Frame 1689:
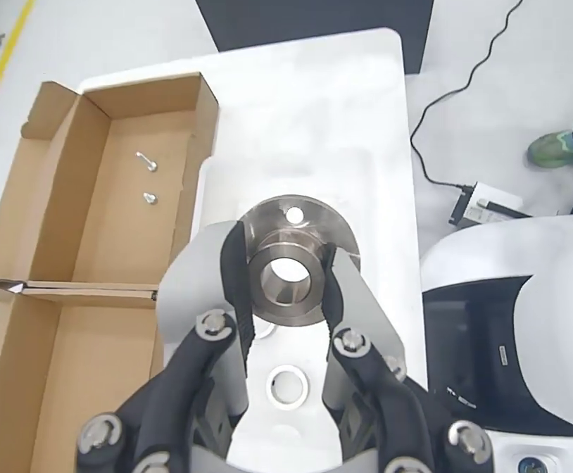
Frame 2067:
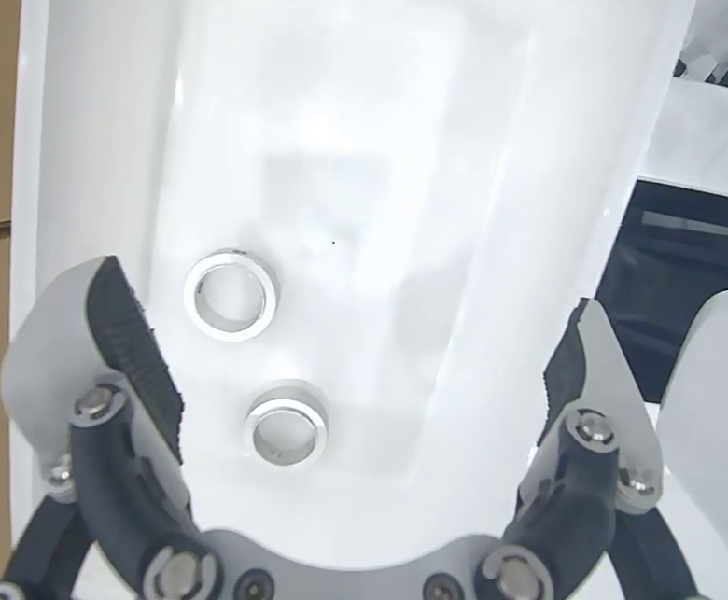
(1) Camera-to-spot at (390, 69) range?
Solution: Approximately 8.5 in
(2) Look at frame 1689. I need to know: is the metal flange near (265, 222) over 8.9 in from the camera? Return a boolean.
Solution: False
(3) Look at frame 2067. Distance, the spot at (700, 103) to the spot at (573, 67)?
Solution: Approximately 19.8 in
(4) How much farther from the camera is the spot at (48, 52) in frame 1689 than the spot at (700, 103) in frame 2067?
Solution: 52.2 in
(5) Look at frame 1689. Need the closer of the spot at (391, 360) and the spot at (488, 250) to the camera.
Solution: The spot at (391, 360)
